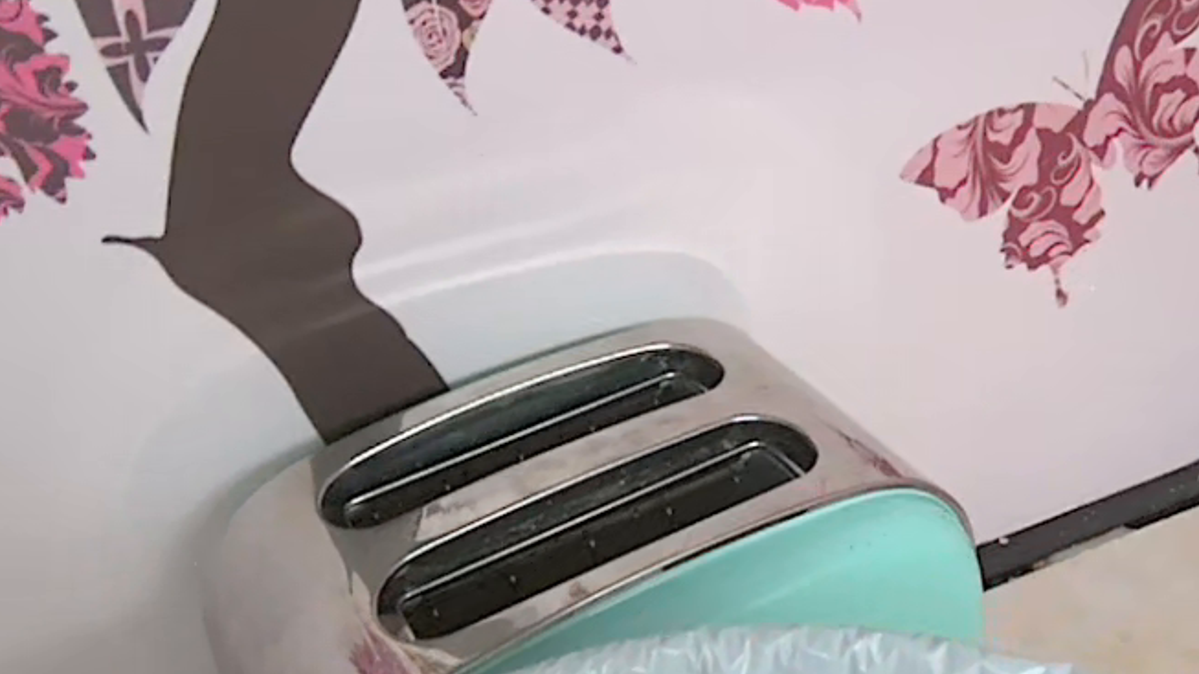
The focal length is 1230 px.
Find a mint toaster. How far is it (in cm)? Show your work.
Pixel: (595, 529)
Edge pixels: (209, 632), (896, 461)
Apparent size = sqrt((896 - 209)^2 + (632 - 461)^2) = 708 px
Physical size ≈ 23.8 cm
Depth = focal length * physical size / apparent size = 1230 * 23.8 / 708 = 41.3 cm
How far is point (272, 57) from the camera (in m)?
0.390
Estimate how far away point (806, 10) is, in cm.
47.0
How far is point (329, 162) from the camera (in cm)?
41.9
